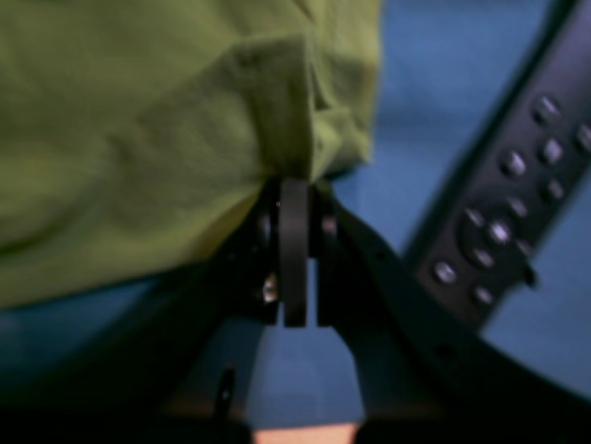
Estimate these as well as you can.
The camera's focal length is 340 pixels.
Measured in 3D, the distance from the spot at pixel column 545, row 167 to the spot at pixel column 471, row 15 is 62mm.
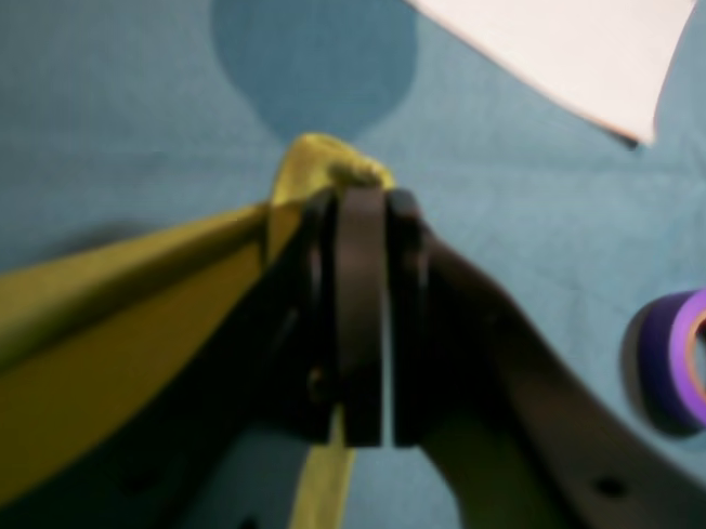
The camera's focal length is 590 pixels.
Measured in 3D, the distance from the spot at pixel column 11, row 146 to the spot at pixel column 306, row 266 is 103mm.
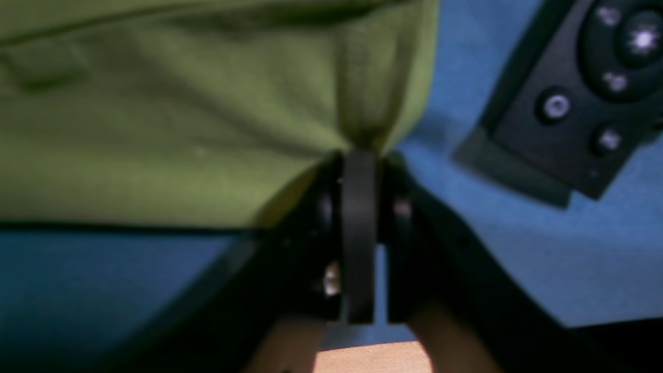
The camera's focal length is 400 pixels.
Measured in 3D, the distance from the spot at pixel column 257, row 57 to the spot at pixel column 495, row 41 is 63mm.
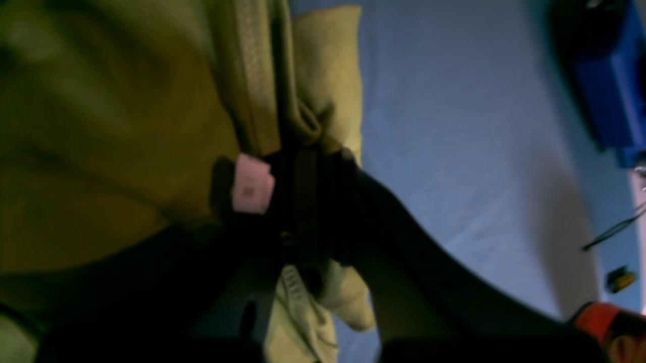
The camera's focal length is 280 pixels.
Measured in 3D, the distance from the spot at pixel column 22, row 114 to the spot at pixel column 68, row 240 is 48mm.
